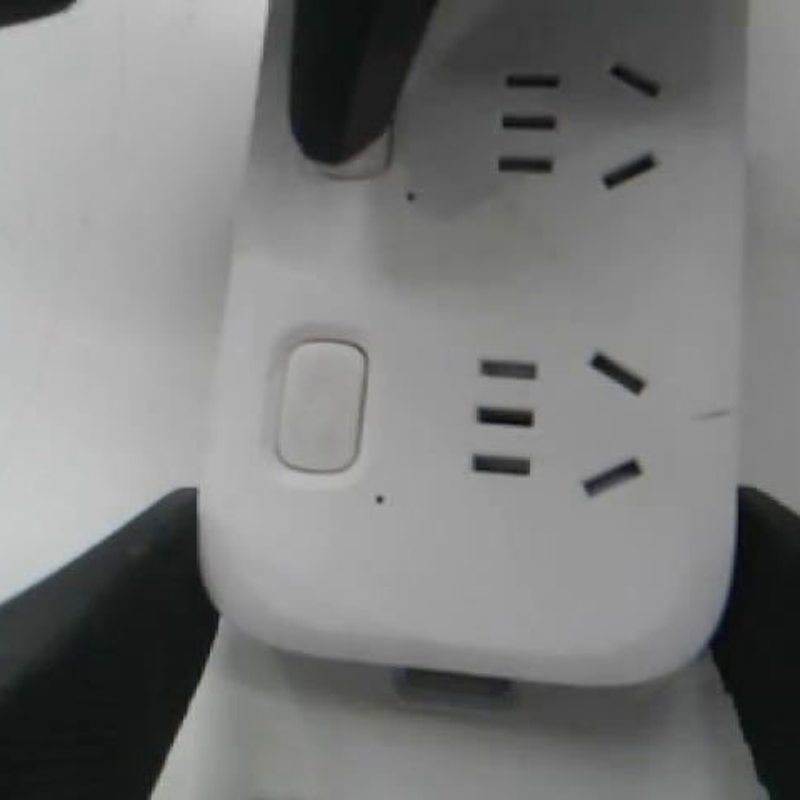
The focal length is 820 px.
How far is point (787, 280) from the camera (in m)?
0.137
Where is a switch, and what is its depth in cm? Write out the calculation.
Position in the image: (324, 399)
Edge pixels: (316, 472), (329, 341)
Apparent size = √((329 - 316)² + (472 - 341)²) = 132 px
True size ≈ 1.8 cm
Distance = focal length · true size / apparent size = 820 · 1.8 / 132 = 11.2 cm
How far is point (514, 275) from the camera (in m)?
0.110
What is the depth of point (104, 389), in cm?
14.6
